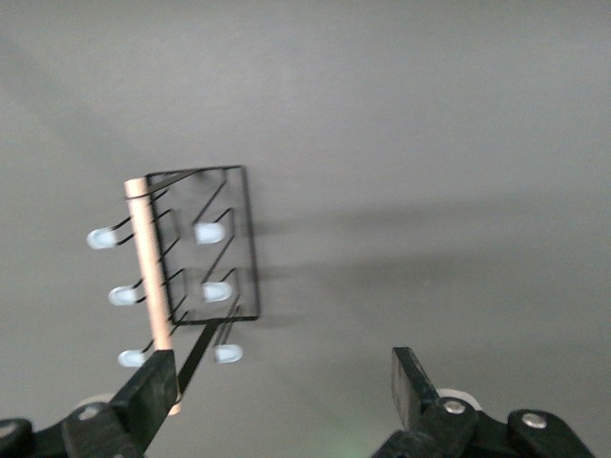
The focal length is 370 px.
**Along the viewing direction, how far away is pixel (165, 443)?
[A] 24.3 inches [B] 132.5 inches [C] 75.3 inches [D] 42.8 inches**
A

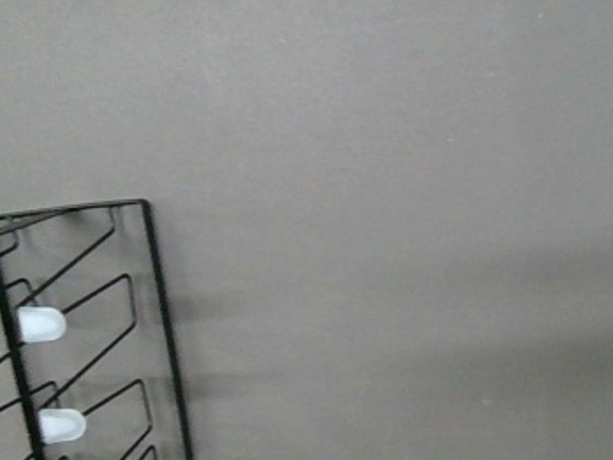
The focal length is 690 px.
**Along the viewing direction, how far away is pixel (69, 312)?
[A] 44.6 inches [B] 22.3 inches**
B

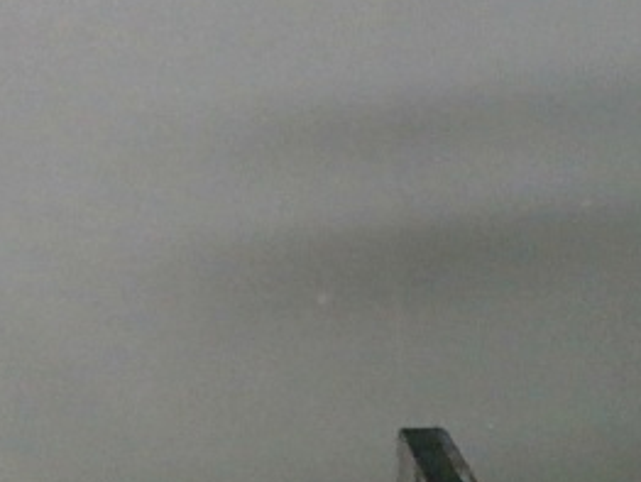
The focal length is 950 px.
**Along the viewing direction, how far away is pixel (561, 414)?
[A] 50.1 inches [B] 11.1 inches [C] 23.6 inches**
C

